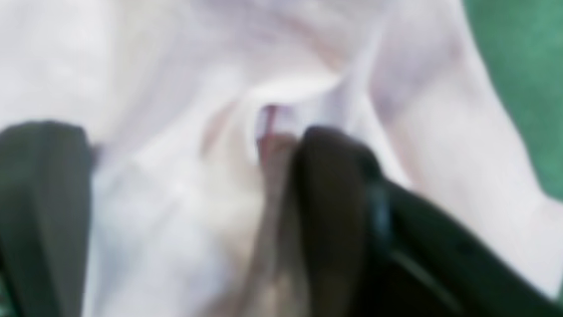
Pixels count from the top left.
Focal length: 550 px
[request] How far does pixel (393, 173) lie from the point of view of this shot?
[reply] 4.3 inches or so.
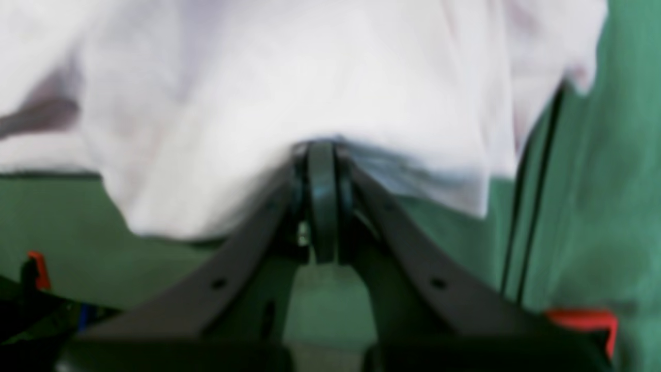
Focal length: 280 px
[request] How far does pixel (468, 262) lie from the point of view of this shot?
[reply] 5.3 inches or so.
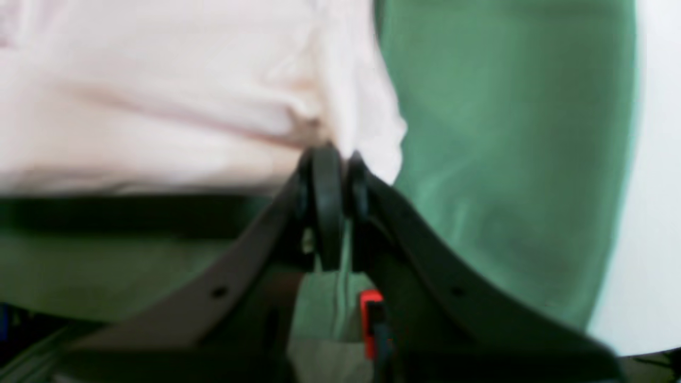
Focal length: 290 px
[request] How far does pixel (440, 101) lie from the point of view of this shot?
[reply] 7.5 inches or so.
